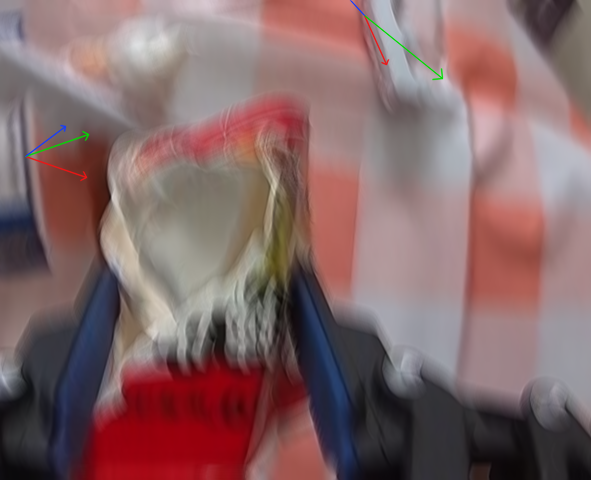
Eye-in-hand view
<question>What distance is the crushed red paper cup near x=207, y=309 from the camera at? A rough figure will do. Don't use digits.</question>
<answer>ten centimetres</answer>
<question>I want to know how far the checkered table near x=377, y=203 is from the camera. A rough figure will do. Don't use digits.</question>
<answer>twenty-three centimetres</answer>
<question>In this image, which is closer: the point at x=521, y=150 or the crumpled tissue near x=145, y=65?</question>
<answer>the crumpled tissue near x=145, y=65</answer>
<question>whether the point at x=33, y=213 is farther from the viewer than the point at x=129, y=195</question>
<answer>yes</answer>
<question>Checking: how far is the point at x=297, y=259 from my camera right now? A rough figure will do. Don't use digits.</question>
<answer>twelve centimetres</answer>
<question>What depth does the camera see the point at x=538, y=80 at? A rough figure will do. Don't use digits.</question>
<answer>twenty-nine centimetres</answer>
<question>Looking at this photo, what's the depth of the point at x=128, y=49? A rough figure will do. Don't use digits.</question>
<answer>seventeen centimetres</answer>
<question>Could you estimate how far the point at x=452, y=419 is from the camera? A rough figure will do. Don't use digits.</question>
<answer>seven centimetres</answer>
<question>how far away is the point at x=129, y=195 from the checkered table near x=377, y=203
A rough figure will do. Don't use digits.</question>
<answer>thirteen centimetres</answer>
